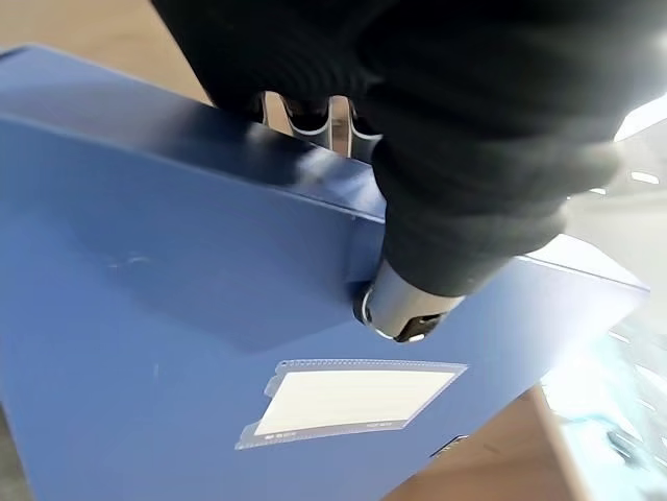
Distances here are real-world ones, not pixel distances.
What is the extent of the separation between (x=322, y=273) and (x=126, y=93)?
7.3 centimetres

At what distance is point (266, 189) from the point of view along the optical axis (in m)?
0.09

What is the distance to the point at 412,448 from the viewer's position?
0.23 m

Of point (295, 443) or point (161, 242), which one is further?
point (295, 443)

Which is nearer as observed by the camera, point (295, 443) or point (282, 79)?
point (282, 79)

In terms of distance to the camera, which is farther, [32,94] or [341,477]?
[341,477]

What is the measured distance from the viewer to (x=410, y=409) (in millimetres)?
191

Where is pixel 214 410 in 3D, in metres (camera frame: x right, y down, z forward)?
(-0.055, 0.063, 0.143)

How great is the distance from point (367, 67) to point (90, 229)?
74 millimetres

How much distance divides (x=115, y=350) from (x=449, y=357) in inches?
5.53

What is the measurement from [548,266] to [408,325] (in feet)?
0.24

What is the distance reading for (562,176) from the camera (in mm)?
58

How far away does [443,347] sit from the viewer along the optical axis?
0.15m

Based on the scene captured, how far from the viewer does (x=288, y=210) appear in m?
0.09

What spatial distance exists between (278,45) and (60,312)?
91 millimetres

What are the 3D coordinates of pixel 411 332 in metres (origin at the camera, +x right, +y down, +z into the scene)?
(0.023, 0.021, 0.103)

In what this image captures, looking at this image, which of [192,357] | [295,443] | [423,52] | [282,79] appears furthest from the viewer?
[295,443]

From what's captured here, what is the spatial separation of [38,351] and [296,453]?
0.14 metres

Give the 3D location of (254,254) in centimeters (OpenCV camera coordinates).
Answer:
(-2.5, -0.4, 9.6)

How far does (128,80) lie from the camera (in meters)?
0.09

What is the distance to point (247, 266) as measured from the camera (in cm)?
9.8

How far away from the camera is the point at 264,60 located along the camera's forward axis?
2.88 inches

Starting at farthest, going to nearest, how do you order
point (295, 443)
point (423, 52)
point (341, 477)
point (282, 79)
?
point (341, 477) > point (295, 443) > point (282, 79) > point (423, 52)
